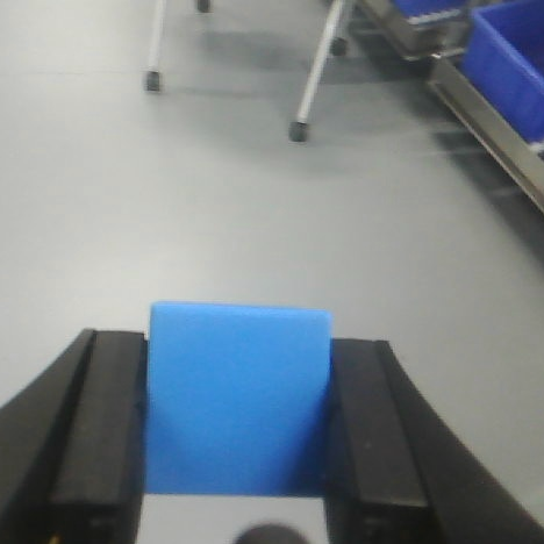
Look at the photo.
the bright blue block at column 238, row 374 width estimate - 3 cm
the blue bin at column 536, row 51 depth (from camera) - 192 cm
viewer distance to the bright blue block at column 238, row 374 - 10 cm
